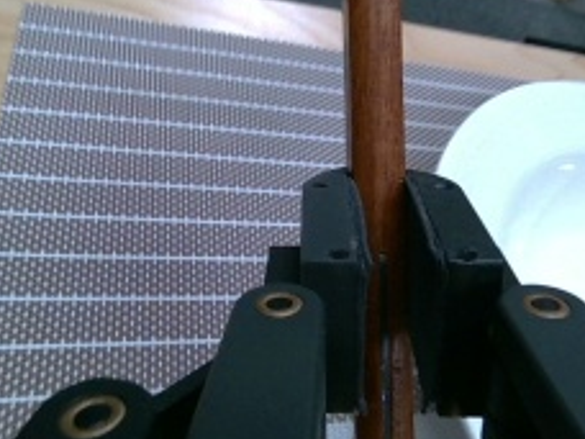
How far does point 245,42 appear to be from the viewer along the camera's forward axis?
227 mm

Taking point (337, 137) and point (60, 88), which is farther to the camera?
point (337, 137)

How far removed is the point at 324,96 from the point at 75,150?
0.10 meters

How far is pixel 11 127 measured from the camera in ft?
0.58

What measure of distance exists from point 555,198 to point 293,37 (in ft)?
0.41

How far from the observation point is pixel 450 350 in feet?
0.26

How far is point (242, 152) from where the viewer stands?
7.76 inches

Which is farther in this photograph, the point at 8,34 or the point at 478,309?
the point at 8,34

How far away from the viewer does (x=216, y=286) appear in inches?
6.64

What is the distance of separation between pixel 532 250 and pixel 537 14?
5.588 ft

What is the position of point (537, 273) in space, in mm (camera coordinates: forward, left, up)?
(195, -88, -19)

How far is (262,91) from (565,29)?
5.691 ft

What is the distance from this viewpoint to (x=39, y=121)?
18.1cm

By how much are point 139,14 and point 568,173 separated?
178 millimetres

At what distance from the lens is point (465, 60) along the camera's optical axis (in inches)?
10.46

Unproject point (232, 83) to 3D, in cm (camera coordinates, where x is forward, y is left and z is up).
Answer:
(21.3, 2.3, 5.2)

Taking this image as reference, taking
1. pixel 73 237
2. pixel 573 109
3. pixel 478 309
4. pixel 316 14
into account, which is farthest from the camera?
pixel 316 14

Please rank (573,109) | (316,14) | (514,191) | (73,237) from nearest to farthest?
(73,237), (514,191), (573,109), (316,14)

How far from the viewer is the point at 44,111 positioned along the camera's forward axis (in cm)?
18.4

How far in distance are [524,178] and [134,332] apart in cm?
13.8

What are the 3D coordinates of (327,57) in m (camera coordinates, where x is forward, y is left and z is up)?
(0.236, -0.015, 0.070)

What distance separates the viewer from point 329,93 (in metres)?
0.23

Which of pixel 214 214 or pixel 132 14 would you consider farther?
pixel 132 14
